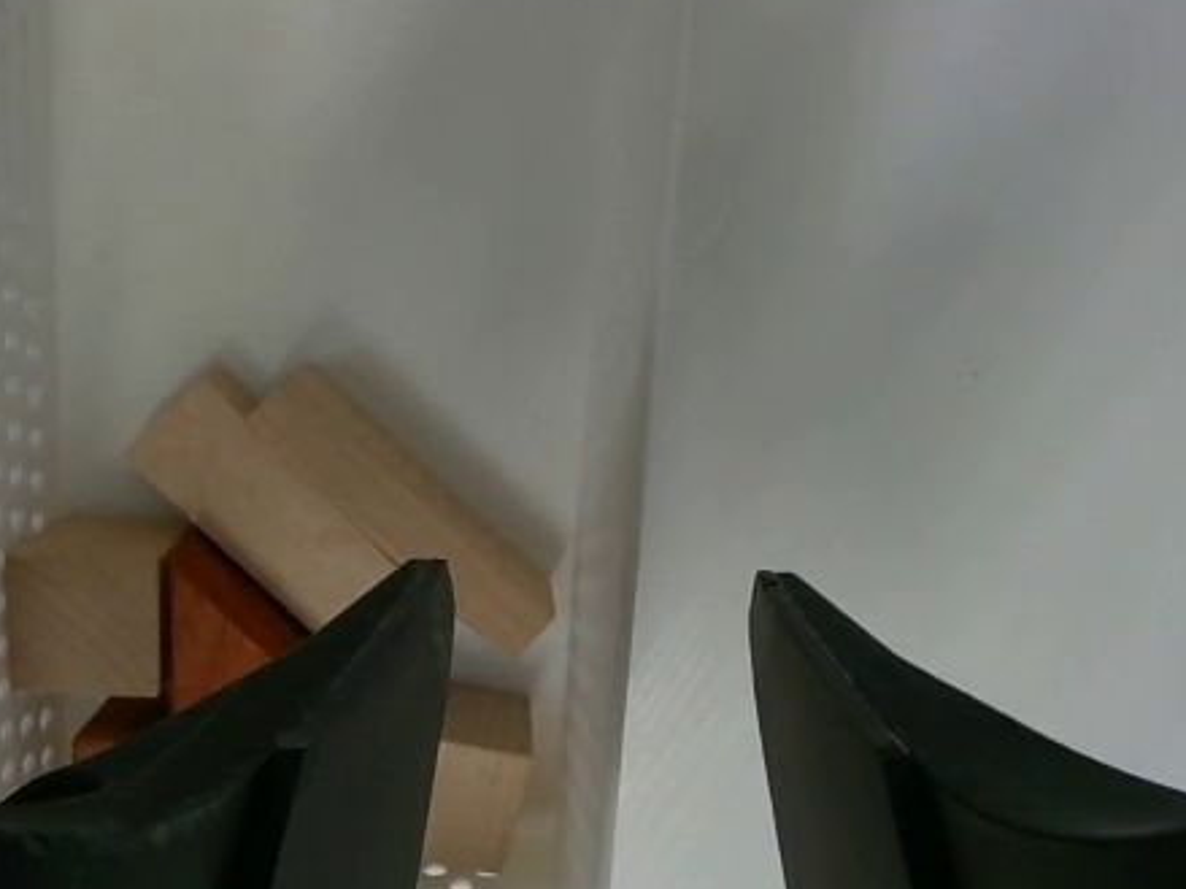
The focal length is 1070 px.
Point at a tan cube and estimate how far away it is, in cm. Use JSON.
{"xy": [87, 576], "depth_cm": 22.0}
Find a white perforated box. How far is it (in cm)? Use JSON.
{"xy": [122, 90], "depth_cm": 21.9}
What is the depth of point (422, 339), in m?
0.235
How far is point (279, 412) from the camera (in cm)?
22.2
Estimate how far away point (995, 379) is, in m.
0.248
